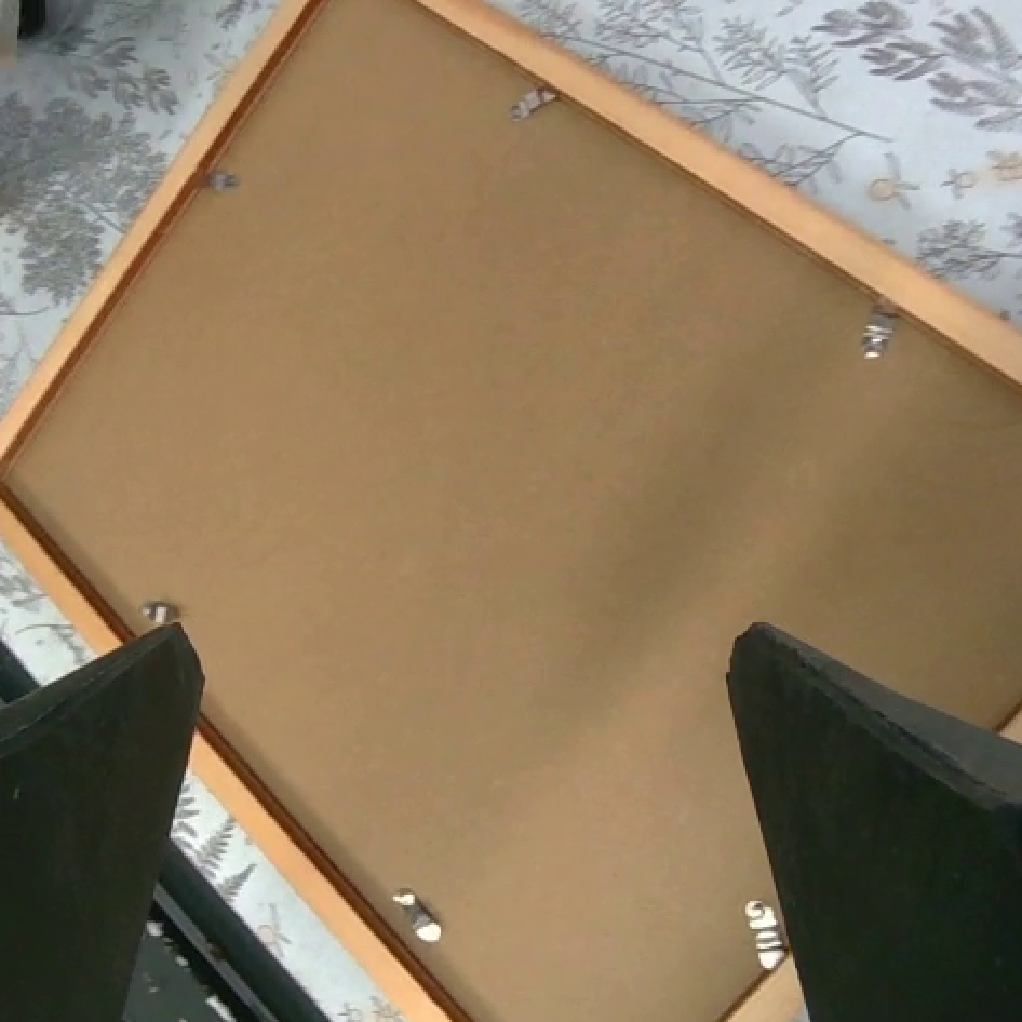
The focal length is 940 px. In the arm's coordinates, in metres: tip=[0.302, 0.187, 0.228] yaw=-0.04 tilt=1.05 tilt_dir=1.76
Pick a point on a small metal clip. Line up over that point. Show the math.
Small metal clip: at (536, 96)
Where the gripper would land: (687, 644)
Error right in the picture ≈ -0.051 m
Error up in the picture ≈ 0.226 m
Picture right, in the arm's axes = (cos(yaw), sin(yaw)) = (cos(-0.04), sin(-0.04)) = (0.999, -0.040)
Picture up, in the arm's axes = (-sin(yaw), cos(yaw)) = (0.040, 0.999)
Move = error right * picture right + error up * picture up = -0.051 * (0.999, -0.040) + 0.226 * (0.040, 0.999) = (-0.042, 0.228) m
Goal = tip + move = (0.302, 0.187) + (-0.042, 0.228) = (0.260, 0.415) m
Distance to move = sqrt((-0.042)^2 + 0.228^2) = 0.232 m
Lined up before the move (within 0.02 m)? 0.232 >= 0.02, so no
